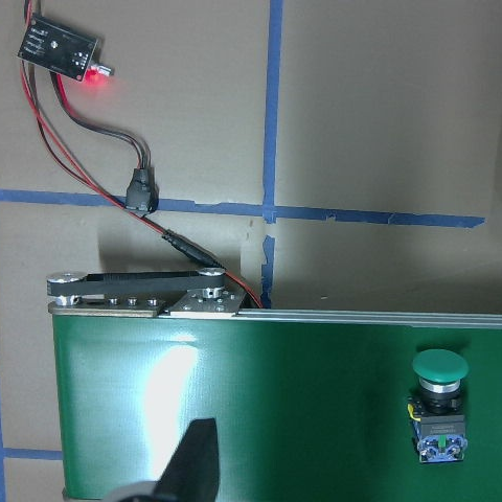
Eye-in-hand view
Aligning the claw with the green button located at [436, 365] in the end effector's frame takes 6.7 cm right and 4.4 cm down.
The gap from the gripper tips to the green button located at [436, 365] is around 20.0 cm.
